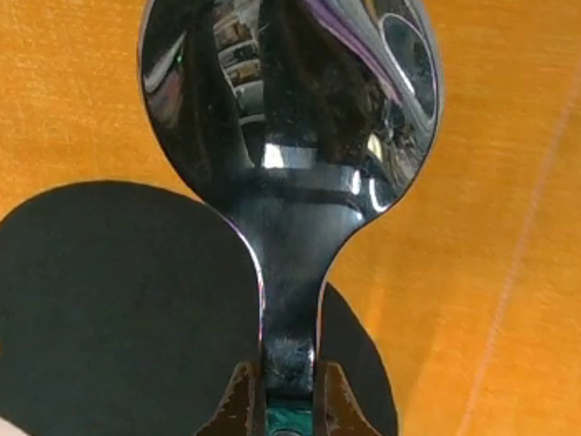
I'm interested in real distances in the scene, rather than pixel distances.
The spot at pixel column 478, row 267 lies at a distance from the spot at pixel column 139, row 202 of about 8.9 cm.
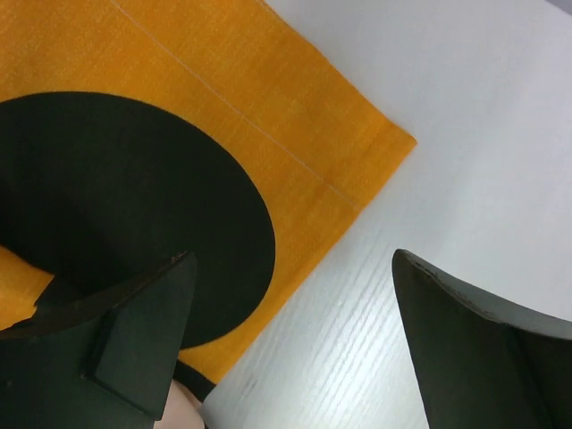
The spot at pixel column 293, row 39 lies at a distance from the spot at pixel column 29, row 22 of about 12.4 cm.
